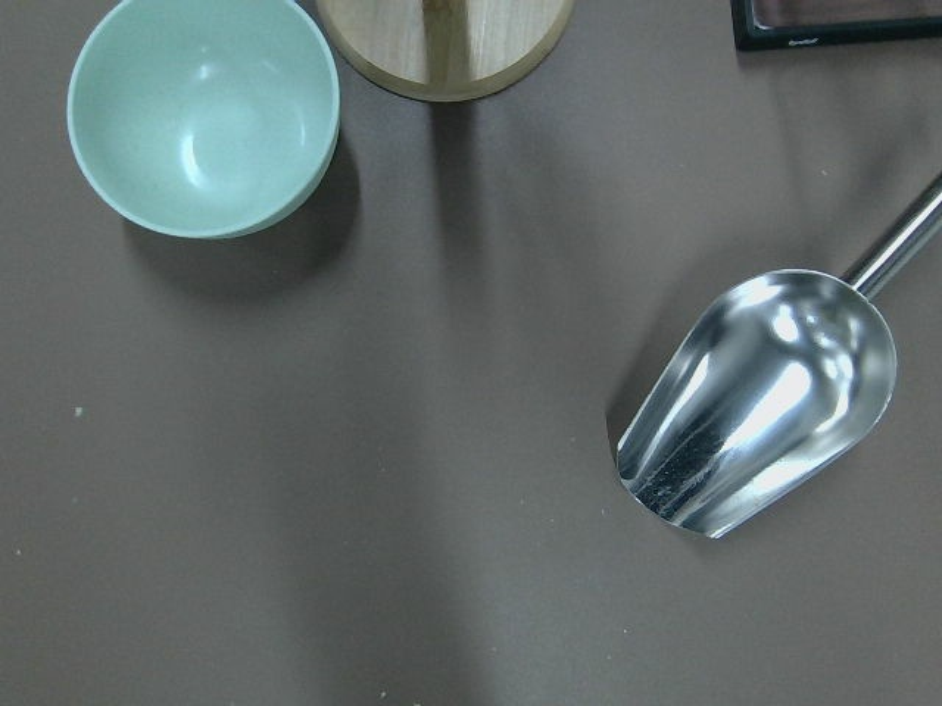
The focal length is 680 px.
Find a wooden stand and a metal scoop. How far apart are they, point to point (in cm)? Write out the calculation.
Wooden stand: at (427, 50), depth ≈ 37.9 cm
Metal scoop: at (780, 378), depth ≈ 34.6 cm
Difference across the image ≈ 25.7 cm
Depth difference = 37.9 - 34.6 = 3.3 cm
Total distance = √(difference across the image² + depth difference²) = √(25.7² + 3.3²) = 25.9 cm
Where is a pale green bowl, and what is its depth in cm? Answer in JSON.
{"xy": [203, 102], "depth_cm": 37.7}
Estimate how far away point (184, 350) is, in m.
0.381
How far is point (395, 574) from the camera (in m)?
0.370
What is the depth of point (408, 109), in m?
0.387
